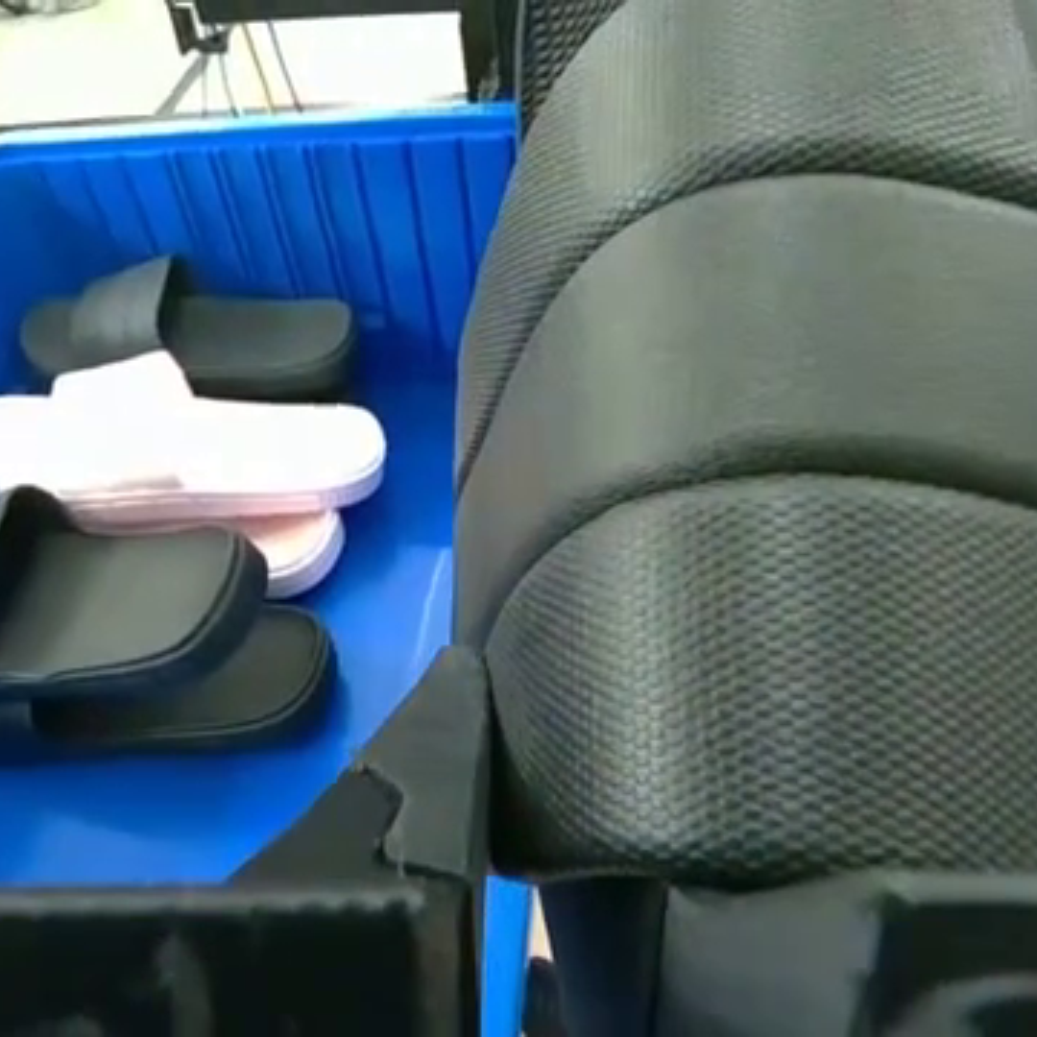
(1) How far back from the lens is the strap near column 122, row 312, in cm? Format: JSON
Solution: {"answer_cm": 60.0}
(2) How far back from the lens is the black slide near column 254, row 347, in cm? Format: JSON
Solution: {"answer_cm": 60.7}
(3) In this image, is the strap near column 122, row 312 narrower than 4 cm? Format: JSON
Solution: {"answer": false}
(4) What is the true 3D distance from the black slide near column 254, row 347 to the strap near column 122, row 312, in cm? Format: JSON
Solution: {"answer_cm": 8.7}
